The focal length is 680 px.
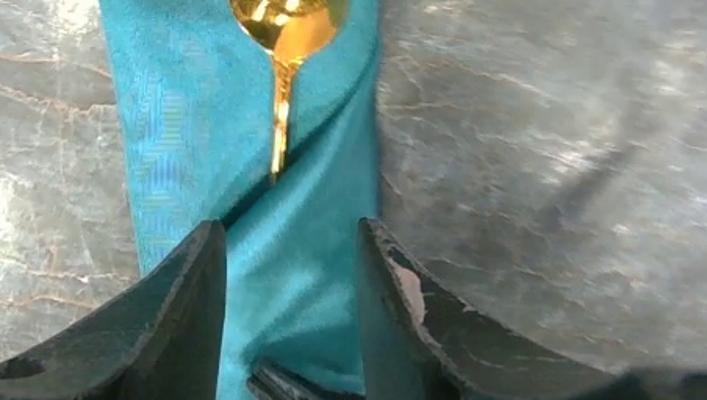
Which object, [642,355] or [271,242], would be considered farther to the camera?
[642,355]

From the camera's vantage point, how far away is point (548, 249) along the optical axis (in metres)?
0.270

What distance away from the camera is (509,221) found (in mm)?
259

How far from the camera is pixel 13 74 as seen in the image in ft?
0.670

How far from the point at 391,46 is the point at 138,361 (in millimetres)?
156

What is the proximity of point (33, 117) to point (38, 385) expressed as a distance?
17.4 cm

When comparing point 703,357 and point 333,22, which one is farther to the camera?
point 703,357

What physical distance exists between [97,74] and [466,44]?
118mm

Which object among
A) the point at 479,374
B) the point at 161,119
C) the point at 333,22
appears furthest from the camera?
the point at 161,119

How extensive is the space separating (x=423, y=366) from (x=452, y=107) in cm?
16.0

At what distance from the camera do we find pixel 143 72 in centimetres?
18.8

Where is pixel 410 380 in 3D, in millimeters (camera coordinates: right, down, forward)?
(7, 21, 83)

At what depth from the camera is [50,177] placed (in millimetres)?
229

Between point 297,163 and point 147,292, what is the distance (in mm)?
119

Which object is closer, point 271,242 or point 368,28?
point 368,28

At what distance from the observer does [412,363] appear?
0.081m

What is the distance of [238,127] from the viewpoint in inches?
8.23

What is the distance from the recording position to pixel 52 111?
0.214 metres

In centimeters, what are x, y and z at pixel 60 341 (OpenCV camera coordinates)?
(-3.7, 1.8, 8.4)

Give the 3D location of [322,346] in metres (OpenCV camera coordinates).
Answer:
(-0.013, 0.057, 0.270)

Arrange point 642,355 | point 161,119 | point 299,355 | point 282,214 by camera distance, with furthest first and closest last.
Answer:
point 642,355 > point 299,355 > point 282,214 > point 161,119

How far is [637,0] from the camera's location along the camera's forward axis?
0.210 metres

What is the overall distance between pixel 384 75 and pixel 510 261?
0.098 meters
